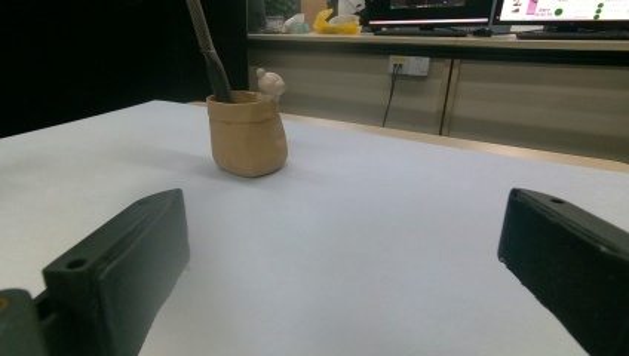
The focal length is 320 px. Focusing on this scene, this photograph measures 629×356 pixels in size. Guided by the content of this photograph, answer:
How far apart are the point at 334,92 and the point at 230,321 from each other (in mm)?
1526

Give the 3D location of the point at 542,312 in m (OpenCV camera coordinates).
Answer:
(0.130, 0.077, 0.182)

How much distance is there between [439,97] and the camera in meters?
1.417

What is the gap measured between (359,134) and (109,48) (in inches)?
39.10

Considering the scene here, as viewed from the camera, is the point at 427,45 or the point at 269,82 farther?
the point at 427,45

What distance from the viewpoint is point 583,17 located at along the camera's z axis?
1320mm

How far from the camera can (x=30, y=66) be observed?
33.99 inches

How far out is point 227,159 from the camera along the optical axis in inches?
13.30

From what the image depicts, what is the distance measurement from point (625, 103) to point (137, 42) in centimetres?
174.8

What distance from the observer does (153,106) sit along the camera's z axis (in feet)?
2.039

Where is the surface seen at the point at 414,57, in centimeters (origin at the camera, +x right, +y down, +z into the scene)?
(42.8, -51.3, 136.8)

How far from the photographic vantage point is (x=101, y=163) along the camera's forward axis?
1.246 ft

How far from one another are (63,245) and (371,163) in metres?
0.295

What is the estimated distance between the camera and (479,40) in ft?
4.048

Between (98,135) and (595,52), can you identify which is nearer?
(98,135)

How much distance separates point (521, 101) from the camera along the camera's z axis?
1.298 meters

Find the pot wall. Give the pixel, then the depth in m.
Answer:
[247,140], 0.322 m

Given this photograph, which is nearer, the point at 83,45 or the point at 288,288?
the point at 288,288
